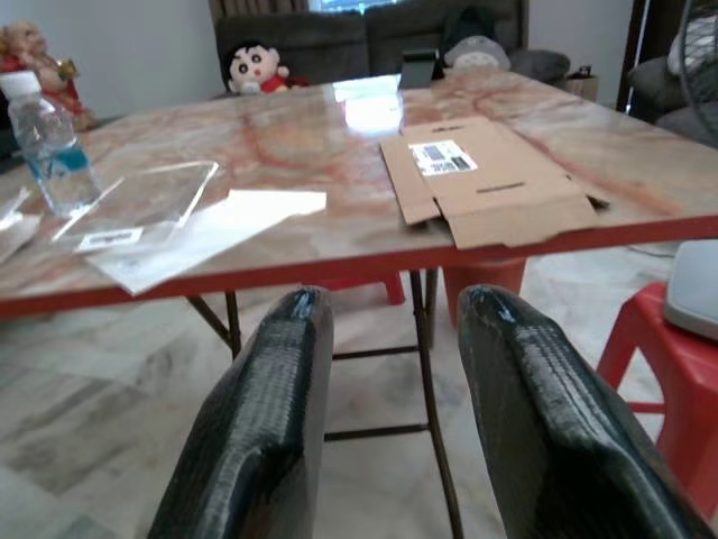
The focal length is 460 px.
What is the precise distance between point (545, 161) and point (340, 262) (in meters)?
0.214

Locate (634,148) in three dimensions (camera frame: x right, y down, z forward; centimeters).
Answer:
(26.1, -11.4, 43.4)

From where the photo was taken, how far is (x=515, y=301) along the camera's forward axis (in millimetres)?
83

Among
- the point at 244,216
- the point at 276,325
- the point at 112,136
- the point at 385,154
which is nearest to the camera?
the point at 276,325

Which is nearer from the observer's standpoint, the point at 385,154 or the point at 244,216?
the point at 244,216

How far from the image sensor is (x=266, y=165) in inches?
20.83

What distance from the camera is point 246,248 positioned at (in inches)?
13.71

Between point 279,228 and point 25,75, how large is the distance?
0.908 ft

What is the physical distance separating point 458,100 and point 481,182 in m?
0.397

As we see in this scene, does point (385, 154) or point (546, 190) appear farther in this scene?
point (385, 154)

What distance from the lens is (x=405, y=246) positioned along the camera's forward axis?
12.53 inches

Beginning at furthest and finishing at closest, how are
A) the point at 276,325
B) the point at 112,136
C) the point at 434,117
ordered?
the point at 112,136
the point at 434,117
the point at 276,325

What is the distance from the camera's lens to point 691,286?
24.54 inches

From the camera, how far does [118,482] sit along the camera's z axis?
3.303ft

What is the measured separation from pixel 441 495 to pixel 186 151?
0.771 metres

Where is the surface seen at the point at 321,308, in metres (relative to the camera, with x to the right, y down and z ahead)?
(-0.007, 0.007, 0.086)

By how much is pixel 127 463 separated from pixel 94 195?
0.820 m

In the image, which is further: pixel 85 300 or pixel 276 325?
pixel 85 300

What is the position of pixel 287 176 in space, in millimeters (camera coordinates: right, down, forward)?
(-77, -97, 483)

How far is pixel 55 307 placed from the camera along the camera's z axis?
32.4 centimetres

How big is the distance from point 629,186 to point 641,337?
0.397 m

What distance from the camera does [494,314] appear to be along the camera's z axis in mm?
80

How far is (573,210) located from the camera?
0.319 metres
